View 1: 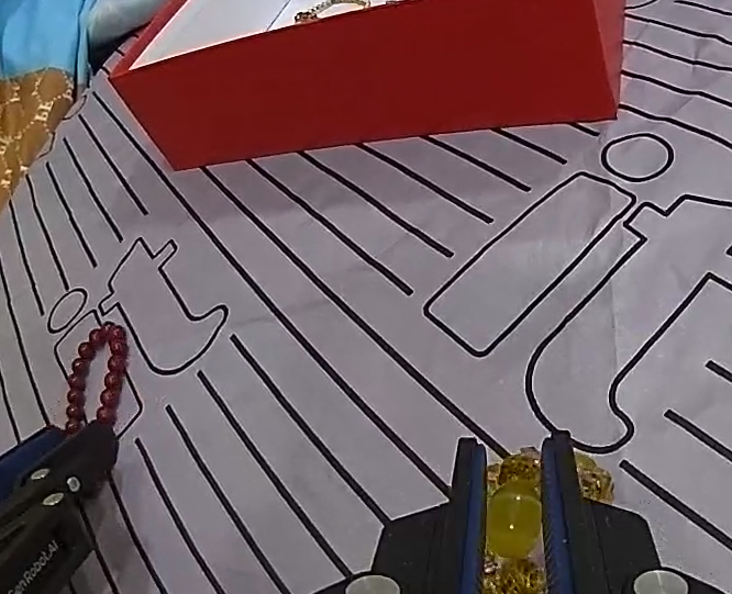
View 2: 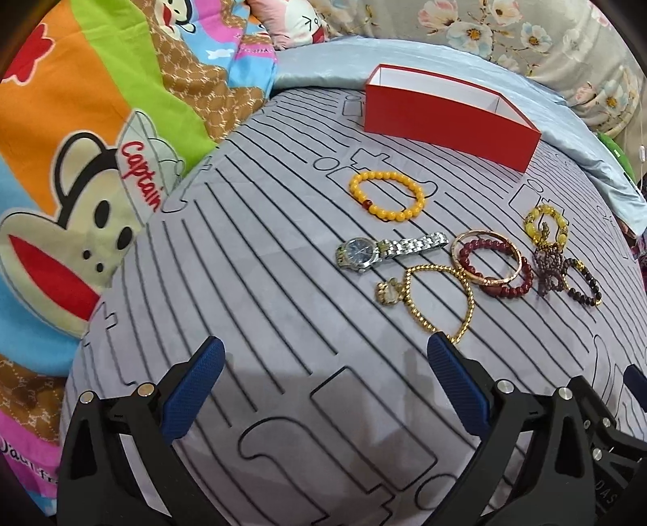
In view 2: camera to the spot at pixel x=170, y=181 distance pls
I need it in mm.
About 237 millimetres.
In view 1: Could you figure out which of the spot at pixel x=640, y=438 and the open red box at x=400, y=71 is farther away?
The open red box at x=400, y=71.
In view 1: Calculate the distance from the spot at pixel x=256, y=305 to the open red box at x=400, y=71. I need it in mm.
About 105 millimetres.
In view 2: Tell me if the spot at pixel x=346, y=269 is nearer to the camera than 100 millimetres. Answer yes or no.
No.
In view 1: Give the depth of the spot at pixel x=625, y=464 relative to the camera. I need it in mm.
About 166 millimetres.
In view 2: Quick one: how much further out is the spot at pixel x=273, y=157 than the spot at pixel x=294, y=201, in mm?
About 41 millimetres.
